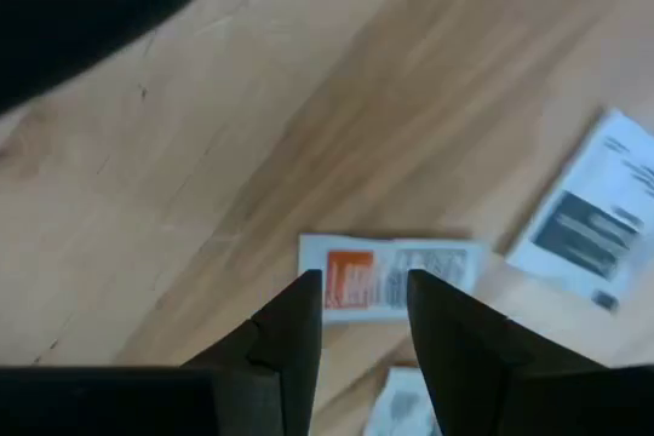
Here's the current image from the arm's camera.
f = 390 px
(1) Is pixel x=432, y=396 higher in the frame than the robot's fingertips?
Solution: no
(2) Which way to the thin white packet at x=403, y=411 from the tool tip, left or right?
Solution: right
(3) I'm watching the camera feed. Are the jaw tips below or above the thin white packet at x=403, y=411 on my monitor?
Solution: above
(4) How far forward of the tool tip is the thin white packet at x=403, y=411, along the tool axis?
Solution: 0.038m
